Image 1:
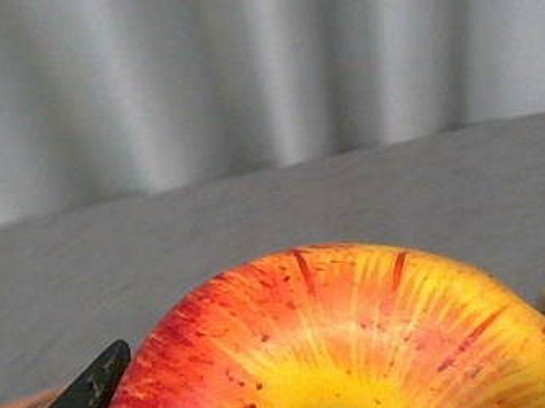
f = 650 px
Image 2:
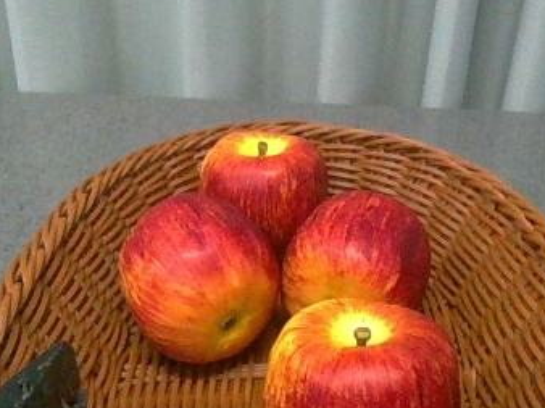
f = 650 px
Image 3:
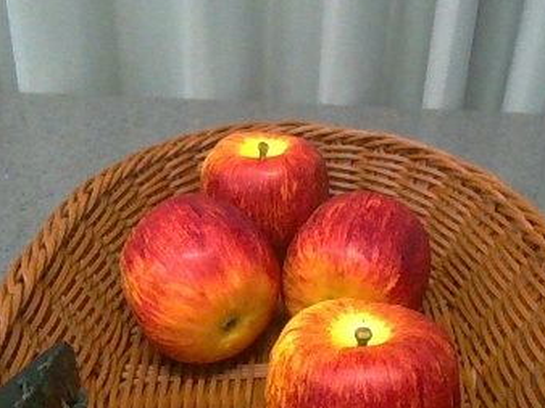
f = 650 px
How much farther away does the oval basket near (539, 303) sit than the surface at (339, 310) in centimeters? 4.2 cm
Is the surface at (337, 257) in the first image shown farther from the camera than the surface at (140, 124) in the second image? Nope
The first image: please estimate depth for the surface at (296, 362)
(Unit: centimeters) 7.3 cm
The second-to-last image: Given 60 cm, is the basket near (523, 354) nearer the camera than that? Yep
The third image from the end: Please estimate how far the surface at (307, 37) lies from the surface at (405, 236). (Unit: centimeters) 14.8 cm
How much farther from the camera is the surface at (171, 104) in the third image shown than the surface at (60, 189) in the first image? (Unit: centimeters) 11.3 cm
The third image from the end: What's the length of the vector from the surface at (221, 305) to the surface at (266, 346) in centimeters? 0.8 cm
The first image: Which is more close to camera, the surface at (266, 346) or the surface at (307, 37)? The surface at (266, 346)
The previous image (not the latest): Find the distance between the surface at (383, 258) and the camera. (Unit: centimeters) 26.4 cm
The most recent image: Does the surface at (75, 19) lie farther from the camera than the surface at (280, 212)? Yep
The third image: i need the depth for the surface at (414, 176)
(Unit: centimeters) 37.1 cm
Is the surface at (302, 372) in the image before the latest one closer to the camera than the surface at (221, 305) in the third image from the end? Nope
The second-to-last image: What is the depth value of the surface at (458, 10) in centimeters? 58.0 cm
